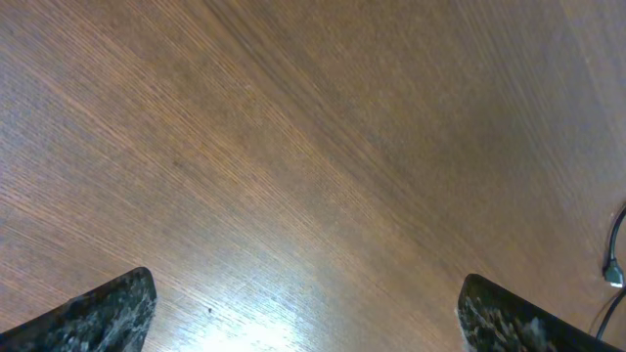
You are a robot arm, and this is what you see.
Looking through the camera, the spot at (x=428, y=329) is about three hundred seventy-nine millimetres away.
The straight-line distance between the spot at (x=428, y=329) and the spot at (x=404, y=167) is two hundred eleven millimetres.
The additional distance from the camera to the spot at (x=327, y=289), beyond the spot at (x=87, y=129), is one hundred millimetres.
Straight-line distance, the spot at (x=366, y=199) to the spot at (x=327, y=289): ninety-eight millimetres.
Comparing the spot at (x=49, y=214) and the spot at (x=366, y=199), the smaller distance from the camera belongs to the spot at (x=49, y=214).
Measured from the camera, the spot at (x=572, y=74) is three hundred forty-nine millimetres away.
